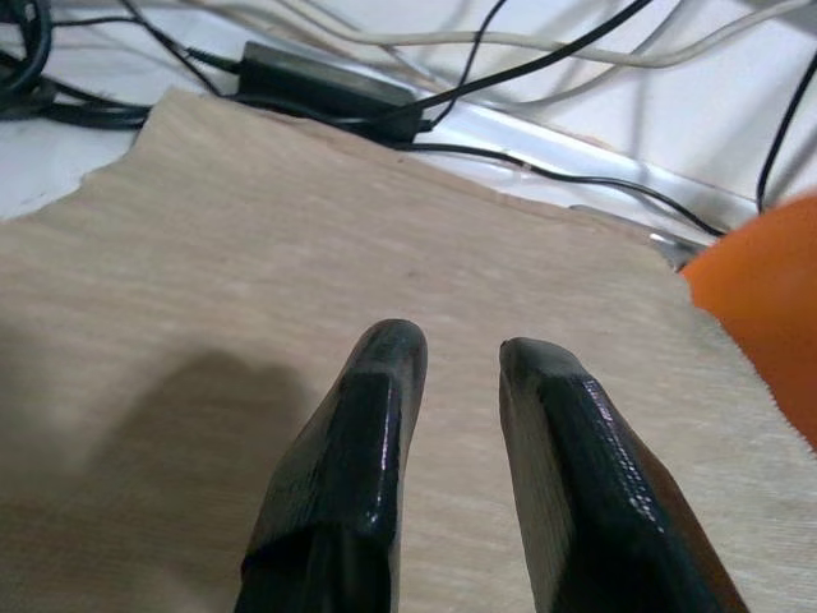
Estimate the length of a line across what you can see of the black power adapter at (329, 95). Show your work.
Actual size ≈ 14.1 cm
Endpoints: (237, 68), (426, 124)
Size in the image = √((426 - 237)² + (124 - 68)²) = 197 px
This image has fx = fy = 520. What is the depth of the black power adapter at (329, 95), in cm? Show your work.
Depth = focal length × actual size / size in the image = 520 × 14.1 / 197 = 37.2 cm
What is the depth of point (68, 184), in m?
0.222
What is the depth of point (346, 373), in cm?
8.4
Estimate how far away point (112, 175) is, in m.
0.235
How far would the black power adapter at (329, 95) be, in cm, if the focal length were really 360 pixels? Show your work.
Depth = focal length × actual size / size in the image = 360 × 14.1 / 197 = 25.8 cm
